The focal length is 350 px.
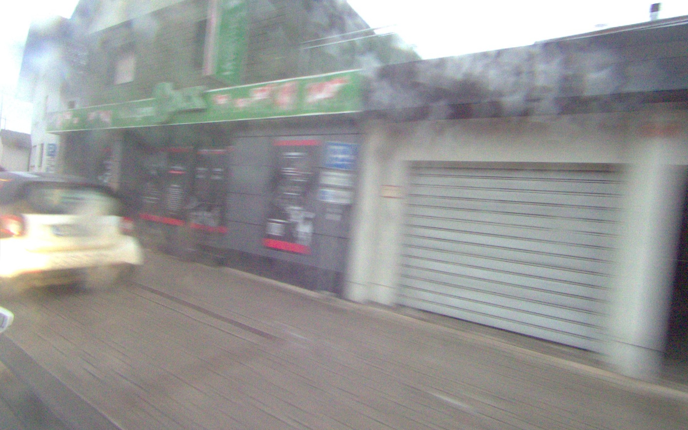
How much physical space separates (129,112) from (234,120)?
4.04m

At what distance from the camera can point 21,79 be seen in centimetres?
2419

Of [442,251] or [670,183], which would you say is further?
[442,251]

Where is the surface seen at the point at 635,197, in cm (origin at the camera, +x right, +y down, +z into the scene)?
(349, -32, 427)

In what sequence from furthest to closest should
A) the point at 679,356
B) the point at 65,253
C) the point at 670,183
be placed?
the point at 679,356, the point at 65,253, the point at 670,183

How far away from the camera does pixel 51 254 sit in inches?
174

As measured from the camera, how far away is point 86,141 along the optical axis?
12309 millimetres

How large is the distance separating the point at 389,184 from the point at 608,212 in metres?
3.07

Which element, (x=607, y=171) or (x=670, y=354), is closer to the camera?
(x=607, y=171)

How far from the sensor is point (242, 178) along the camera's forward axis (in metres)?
7.29

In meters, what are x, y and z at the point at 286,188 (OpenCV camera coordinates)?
(-1.12, -0.66, 6.72)

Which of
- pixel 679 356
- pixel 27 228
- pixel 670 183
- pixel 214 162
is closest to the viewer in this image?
pixel 670 183

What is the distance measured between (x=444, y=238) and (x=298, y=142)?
3126 mm

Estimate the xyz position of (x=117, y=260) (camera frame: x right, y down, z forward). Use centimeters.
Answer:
(-323, 49, 502)

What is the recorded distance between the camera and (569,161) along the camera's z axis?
4650 mm

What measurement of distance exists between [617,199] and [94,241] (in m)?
6.94

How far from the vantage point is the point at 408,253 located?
6.05m

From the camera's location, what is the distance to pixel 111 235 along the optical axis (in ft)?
16.3

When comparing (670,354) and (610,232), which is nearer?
(610,232)

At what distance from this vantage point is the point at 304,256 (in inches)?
250

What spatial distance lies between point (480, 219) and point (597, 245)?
151 cm

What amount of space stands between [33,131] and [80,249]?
27.7 m

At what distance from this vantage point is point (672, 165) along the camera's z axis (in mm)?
3898
